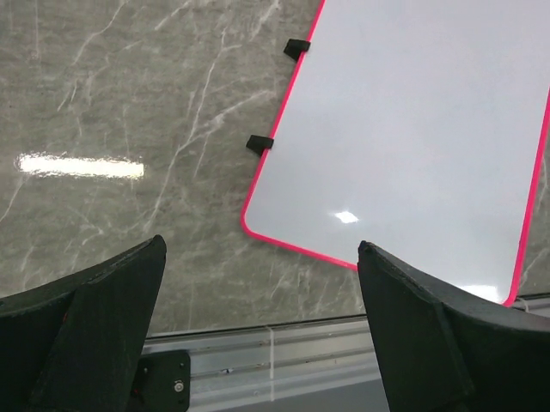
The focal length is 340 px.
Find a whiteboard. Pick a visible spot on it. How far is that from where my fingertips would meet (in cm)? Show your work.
Where the fingertips would meet: pixel (260, 248), depth ≈ 14.9 cm
Whiteboard: pixel (411, 126), depth ≈ 39.2 cm
Ahead = object depth - fingertip depth = 39.2 - 14.9 = 24.3 cm
Right of the fingertips ≈ 16.7 cm
Down from the fingertips ≈ -11.3 cm
Straight-line distance = √(ahead² + right² + down²) = √(24.3² + 16.7² + (-11.3)²) = 31.6 cm
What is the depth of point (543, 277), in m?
0.659
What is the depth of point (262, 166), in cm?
41.7
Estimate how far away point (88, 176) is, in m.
0.370
